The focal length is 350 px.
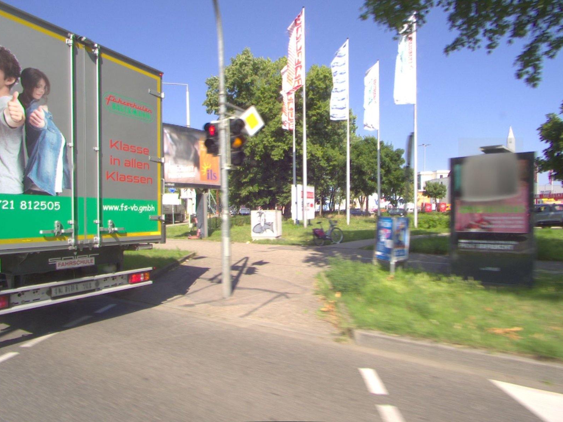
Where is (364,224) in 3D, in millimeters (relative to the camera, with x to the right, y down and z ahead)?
(5454, 897, 22855)

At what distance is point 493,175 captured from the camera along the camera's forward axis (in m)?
6.42

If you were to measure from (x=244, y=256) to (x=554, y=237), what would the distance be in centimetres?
1234

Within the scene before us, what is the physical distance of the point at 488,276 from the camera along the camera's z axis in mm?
6486

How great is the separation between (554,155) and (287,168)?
30513mm

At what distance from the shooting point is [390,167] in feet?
118

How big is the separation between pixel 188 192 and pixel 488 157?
22616mm

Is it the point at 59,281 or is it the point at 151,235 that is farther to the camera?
the point at 59,281

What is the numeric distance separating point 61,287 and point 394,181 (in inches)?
1387

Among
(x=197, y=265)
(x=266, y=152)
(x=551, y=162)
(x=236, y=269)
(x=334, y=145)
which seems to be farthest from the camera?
(x=266, y=152)

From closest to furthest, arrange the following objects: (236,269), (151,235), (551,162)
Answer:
1. (151,235)
2. (236,269)
3. (551,162)

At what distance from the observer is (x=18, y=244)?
3.57 m

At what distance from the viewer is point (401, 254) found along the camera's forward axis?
7.05 meters

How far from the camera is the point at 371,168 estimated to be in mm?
34433

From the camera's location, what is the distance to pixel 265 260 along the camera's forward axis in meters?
10.1

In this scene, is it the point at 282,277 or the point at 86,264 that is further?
the point at 282,277

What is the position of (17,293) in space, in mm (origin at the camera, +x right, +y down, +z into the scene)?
(-5134, 1547, 6712)

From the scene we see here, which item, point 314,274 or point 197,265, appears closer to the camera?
point 314,274

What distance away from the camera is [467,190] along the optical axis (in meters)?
6.65

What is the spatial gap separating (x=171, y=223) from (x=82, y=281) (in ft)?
7.69

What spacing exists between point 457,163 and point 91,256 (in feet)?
21.2

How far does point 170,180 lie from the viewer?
5362mm

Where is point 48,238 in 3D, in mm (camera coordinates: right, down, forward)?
(-2604, 297, 3868)
